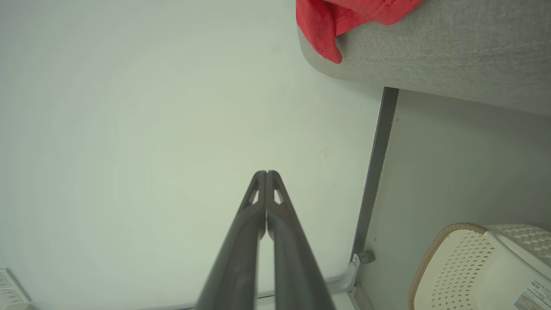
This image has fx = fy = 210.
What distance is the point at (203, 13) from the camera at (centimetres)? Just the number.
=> 47.3
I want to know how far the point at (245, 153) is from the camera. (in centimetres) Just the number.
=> 64.8
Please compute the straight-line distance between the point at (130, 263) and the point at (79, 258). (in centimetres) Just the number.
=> 15.0
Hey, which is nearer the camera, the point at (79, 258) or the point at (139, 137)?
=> point at (139, 137)
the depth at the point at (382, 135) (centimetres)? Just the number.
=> 71.1
